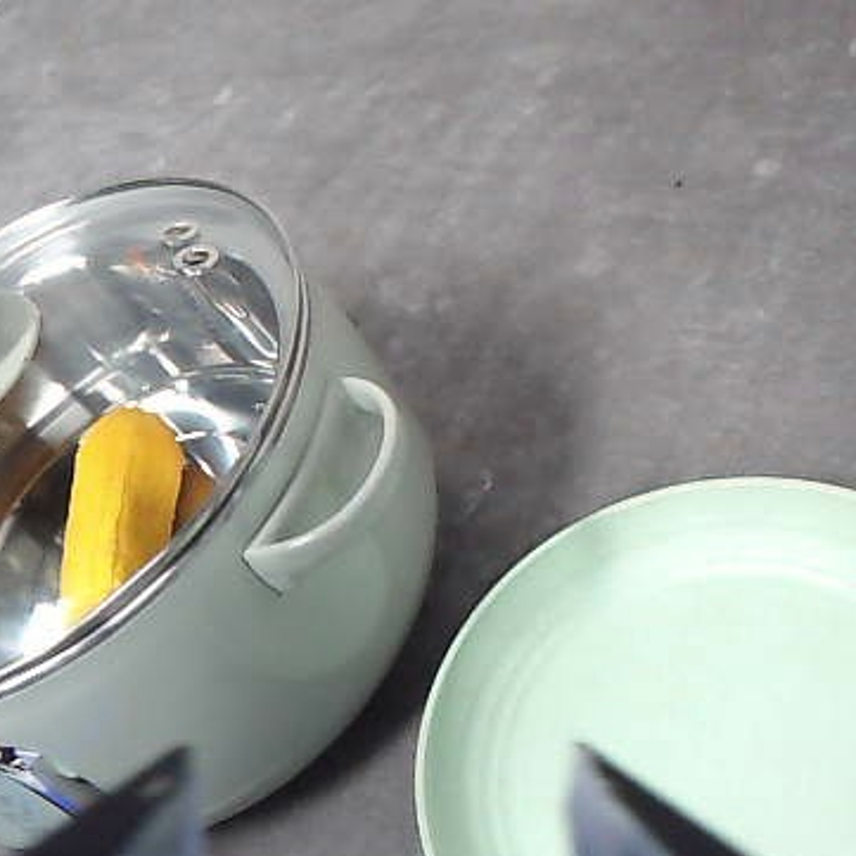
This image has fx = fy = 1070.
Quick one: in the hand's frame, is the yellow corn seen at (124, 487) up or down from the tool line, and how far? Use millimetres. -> Go 54mm down.
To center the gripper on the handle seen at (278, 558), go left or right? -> Easy: left.
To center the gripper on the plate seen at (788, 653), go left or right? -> Easy: right.
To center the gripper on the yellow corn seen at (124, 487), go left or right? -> Easy: left.
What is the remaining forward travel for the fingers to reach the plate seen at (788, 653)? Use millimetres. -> About 213mm, forward only.
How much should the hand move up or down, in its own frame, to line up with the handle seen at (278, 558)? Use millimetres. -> Shift 43mm down.
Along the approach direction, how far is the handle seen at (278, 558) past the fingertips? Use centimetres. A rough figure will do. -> Around 19cm to go.
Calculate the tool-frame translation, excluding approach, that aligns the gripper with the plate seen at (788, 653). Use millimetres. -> Go 138mm right and 87mm down.
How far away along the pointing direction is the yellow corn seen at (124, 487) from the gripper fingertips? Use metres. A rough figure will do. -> About 0.30m.
